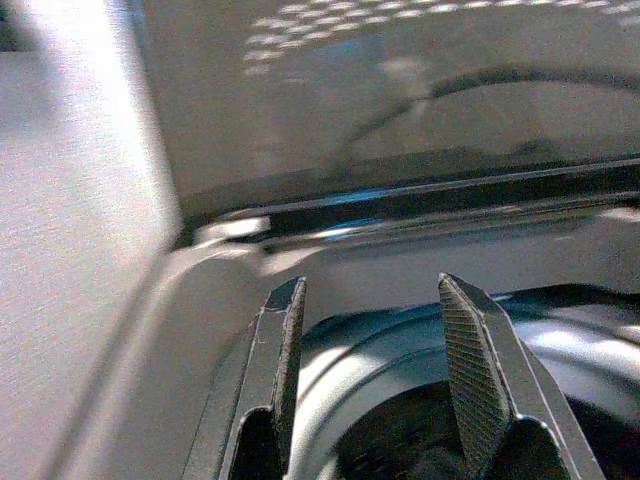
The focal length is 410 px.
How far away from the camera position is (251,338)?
8.1cm

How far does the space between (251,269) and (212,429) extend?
0.691 ft

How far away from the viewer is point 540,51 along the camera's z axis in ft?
0.91

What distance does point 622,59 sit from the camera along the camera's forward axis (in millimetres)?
288

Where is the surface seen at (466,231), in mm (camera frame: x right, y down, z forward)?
(104, -6, 298)

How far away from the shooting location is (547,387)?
6.9 cm

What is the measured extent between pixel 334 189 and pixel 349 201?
2.0cm

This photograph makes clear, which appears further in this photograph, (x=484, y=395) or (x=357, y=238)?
(x=357, y=238)

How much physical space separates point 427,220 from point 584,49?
159 millimetres

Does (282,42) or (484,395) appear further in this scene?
(282,42)

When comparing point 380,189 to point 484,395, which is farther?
point 380,189

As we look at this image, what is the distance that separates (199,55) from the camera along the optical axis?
25.8 centimetres

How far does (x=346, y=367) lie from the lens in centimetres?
38.3

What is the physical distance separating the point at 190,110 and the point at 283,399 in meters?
0.24

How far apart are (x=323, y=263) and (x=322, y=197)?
4.9 centimetres

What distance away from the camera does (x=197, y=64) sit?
259 mm

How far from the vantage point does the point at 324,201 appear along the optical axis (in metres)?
0.29

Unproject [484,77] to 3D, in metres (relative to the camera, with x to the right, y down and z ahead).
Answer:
(0.112, -0.113, 0.283)

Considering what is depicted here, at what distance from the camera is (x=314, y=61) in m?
0.27

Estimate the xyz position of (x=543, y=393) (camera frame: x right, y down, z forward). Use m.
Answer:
(0.037, 0.026, 0.068)
